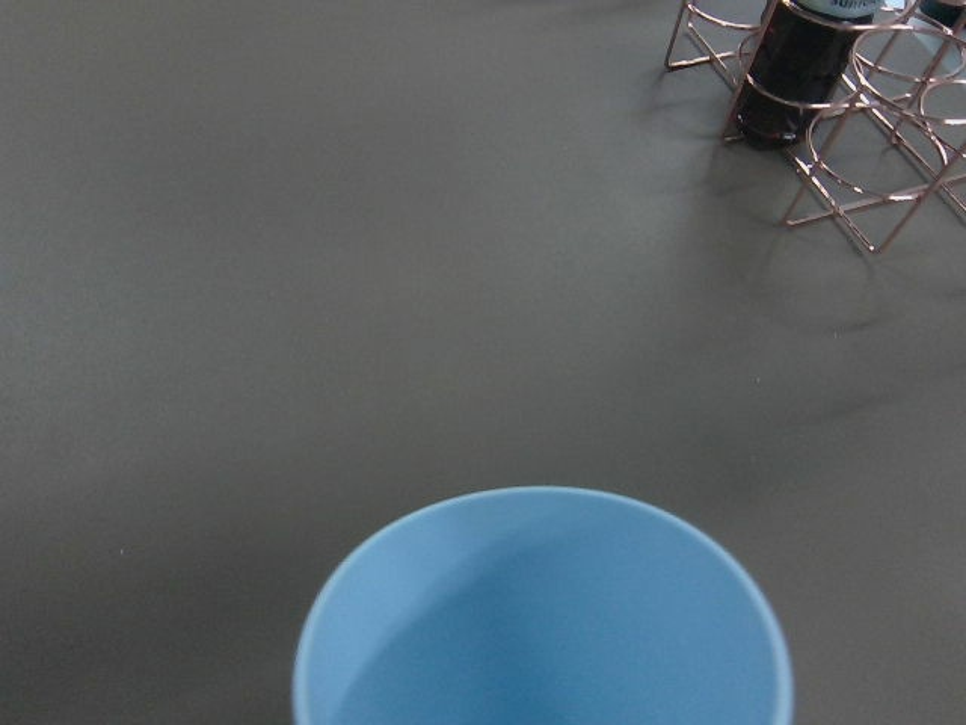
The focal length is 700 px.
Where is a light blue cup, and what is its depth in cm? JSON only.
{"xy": [403, 626], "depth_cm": 17.1}
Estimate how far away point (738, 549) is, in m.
0.361
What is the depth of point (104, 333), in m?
0.398
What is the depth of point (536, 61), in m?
0.542
